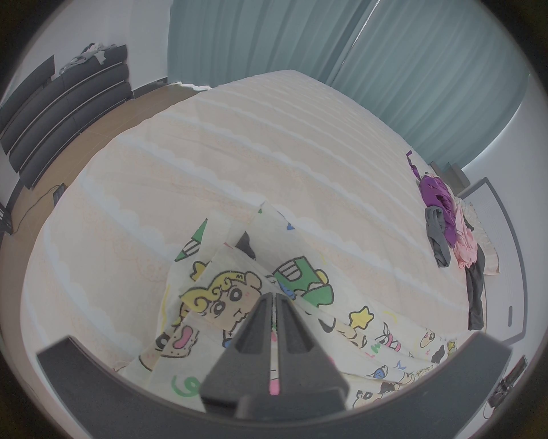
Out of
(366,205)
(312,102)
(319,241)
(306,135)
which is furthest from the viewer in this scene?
(312,102)

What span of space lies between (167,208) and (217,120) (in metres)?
0.16

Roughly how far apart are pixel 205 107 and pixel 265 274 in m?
0.27

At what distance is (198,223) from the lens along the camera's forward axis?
11.2 cm

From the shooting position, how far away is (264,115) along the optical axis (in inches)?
8.97

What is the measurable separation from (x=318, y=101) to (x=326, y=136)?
0.28 m

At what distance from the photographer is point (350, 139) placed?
29.6cm

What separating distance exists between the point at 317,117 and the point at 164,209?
14.27 inches

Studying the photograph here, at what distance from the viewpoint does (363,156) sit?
0.27m

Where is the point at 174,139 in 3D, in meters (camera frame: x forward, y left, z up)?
(0.147, 0.122, 0.099)

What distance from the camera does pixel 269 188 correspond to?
15.1cm

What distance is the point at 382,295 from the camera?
5.11 inches

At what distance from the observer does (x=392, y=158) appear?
1.187 ft

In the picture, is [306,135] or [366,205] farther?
[306,135]

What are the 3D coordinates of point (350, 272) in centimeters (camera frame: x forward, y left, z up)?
(13.2, -7.6, -5.2)

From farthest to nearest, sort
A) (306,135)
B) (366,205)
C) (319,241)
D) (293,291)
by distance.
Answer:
(306,135)
(366,205)
(319,241)
(293,291)

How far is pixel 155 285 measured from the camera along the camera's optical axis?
8.1 cm

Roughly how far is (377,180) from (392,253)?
147 millimetres

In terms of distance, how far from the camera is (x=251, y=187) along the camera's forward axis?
0.14m

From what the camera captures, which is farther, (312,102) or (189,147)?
(312,102)

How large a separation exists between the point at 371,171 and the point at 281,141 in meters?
0.19

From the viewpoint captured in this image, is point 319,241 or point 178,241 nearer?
point 178,241

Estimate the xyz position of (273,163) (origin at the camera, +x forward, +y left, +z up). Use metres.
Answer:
(0.170, 0.001, 0.067)
